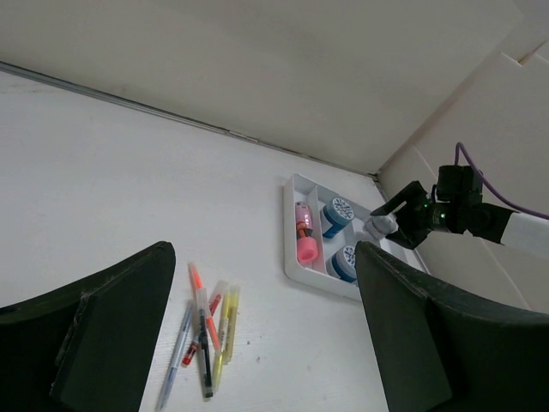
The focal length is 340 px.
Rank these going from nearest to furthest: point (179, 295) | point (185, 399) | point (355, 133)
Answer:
point (185, 399)
point (179, 295)
point (355, 133)

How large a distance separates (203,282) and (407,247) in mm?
442

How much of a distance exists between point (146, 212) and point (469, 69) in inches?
35.15

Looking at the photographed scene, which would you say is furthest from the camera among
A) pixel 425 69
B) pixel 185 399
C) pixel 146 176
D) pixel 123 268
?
pixel 425 69

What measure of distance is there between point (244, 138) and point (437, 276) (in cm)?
64.9

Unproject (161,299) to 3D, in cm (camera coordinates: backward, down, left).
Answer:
(-13.4, 3.5, 4.6)

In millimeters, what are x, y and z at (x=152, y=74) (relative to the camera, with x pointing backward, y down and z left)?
(-676, -277, 253)

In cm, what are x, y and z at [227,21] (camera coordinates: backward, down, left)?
(-63.5, -36.2, 9.4)

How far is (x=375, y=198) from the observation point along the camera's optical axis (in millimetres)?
1010

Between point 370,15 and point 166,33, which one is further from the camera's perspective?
point 370,15

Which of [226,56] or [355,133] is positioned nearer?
[226,56]

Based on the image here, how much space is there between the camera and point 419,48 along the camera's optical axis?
2.614 feet

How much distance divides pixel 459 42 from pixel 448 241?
1.665ft

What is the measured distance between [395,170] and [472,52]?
0.39 metres

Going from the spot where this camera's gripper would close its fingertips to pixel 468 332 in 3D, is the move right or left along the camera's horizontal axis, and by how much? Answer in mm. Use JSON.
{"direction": "right", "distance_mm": 41}

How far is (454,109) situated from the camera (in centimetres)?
95.2

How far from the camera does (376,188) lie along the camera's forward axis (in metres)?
1.06

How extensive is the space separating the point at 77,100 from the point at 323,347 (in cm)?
62.8

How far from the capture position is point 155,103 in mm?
727

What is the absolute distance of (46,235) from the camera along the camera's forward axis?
0.44m

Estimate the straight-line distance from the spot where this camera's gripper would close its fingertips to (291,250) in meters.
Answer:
0.49

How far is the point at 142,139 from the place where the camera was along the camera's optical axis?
645 mm

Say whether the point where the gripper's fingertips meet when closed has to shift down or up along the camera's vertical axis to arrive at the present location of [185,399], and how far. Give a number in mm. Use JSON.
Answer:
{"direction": "down", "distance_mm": 212}

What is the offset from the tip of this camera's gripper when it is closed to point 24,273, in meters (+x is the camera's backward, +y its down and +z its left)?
(-0.247, 0.059, 0.296)

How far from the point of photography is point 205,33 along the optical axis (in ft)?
2.11

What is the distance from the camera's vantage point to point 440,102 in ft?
3.14
